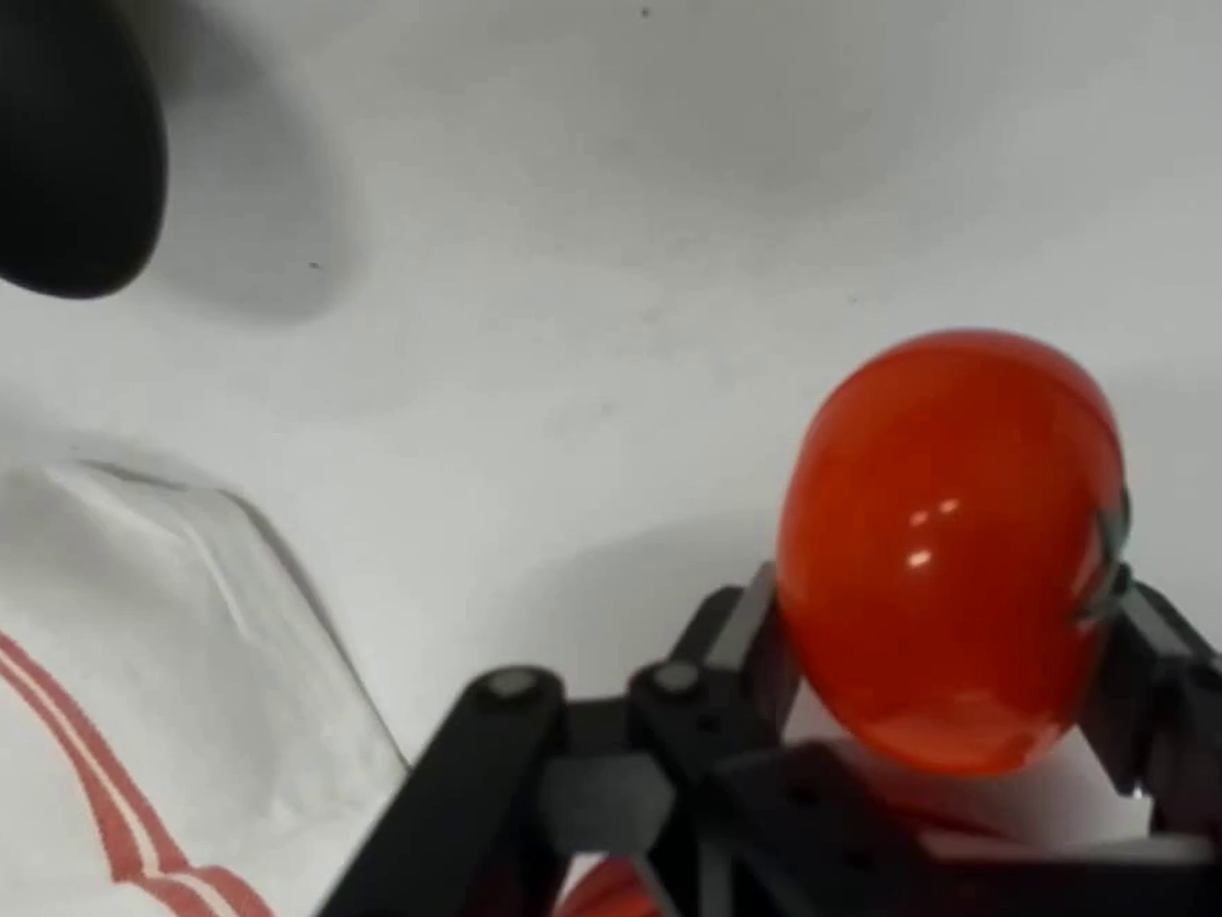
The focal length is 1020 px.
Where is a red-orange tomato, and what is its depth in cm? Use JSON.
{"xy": [956, 493], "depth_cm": 12.8}
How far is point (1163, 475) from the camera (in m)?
0.25
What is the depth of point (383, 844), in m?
0.09
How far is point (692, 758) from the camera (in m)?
0.11
